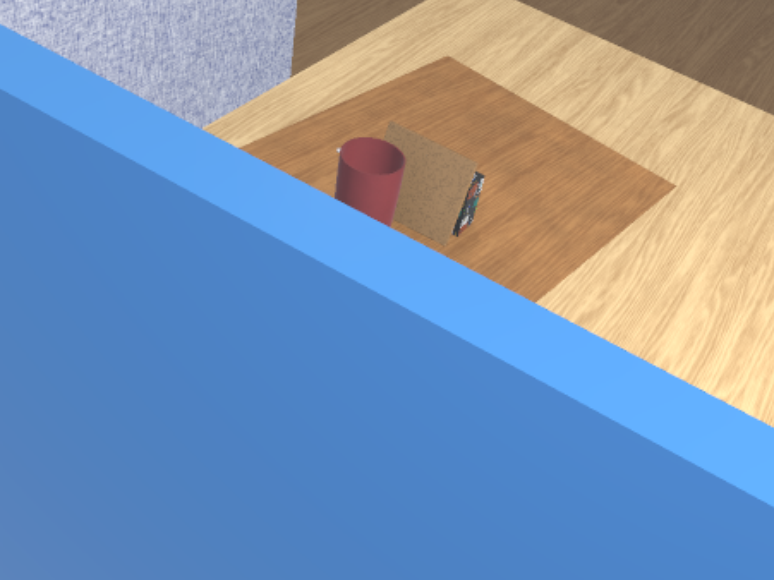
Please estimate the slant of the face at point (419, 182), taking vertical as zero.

19°

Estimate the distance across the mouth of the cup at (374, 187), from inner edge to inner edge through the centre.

2.1 inches

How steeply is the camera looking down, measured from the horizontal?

41°

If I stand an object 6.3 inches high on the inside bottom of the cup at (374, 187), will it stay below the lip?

Nope

